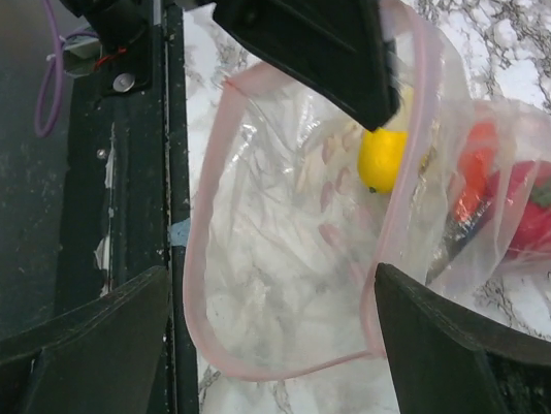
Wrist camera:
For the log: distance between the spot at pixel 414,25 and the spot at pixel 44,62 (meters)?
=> Roughly 0.584 m.
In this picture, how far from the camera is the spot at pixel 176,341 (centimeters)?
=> Around 38.0 cm.
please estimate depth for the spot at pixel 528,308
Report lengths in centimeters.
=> About 32.1 cm from the camera.
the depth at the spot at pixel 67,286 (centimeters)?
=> 42.6 cm.
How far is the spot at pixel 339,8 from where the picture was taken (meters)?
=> Somewhere near 0.159 m.
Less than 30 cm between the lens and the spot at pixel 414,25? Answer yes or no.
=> yes
